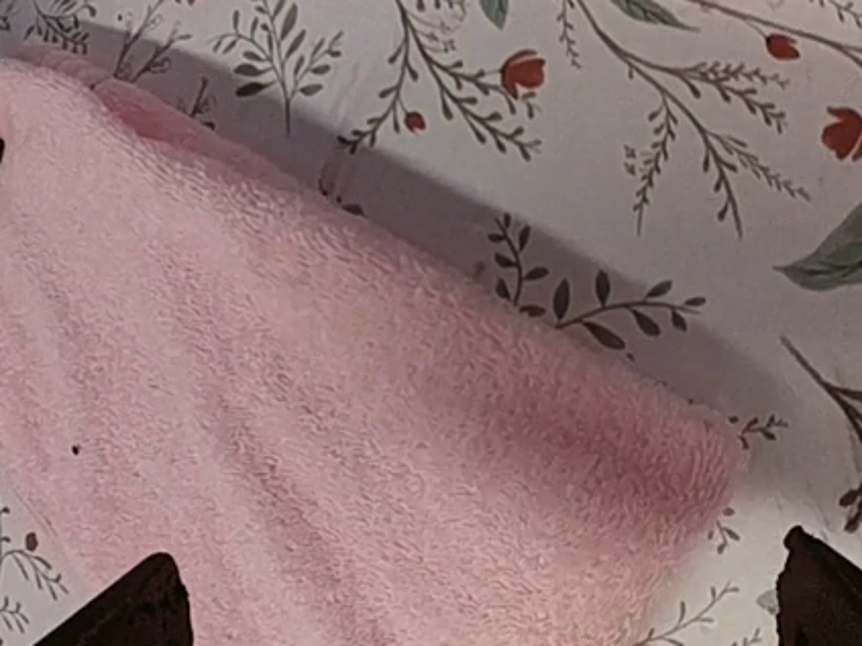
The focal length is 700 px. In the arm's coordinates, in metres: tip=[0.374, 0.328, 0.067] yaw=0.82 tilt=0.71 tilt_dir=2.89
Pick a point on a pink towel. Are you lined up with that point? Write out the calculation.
Pink towel: at (424, 508)
Where the gripper would land if lowered straight down: (570, 525)
Offset right in the picture: about -0.034 m
Offset up in the picture: about 0.001 m
Picture right, in the arm's axes = (cos(yaw), sin(yaw)) = (cos(0.82), sin(0.82)) = (0.682, 0.731)
Picture up, in the arm's axes = (-sin(yaw), cos(yaw)) = (-0.731, 0.682)
Move = offset right * picture right + offset up * picture up = -0.034 * (0.682, 0.731) + 0.001 * (-0.731, 0.682) = (-0.024, -0.024) m
Goal = tip + move = (0.374, 0.328) + (-0.024, -0.024) = (0.350, 0.304) m
Length of the move = sqrt((-0.024)^2 + (-0.024)^2) = 0.034 m
Lined up (within 0.02 m)? 0.034 >= 0.02, so no
